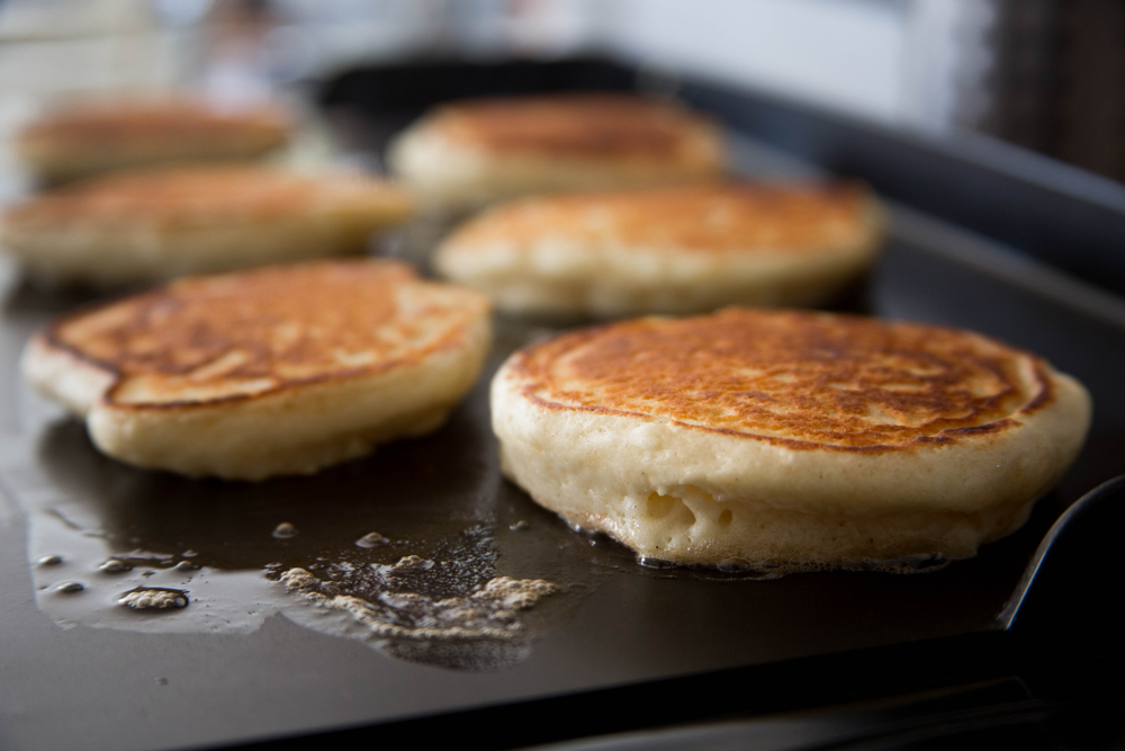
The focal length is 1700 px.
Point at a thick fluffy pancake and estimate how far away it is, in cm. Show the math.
Location: (789, 439)
Edge pixels: (496, 430), (1077, 444)
Span in pixels = √((1077 − 496)² + (444 − 430)²) = 581 px
Real span ≈ 10.3 cm
Distance = focal length × real span / span in pixels = 1700 × 10.3 / 581 = 30.1 cm
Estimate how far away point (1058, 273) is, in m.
0.426
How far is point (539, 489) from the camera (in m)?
0.317
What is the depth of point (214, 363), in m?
0.353
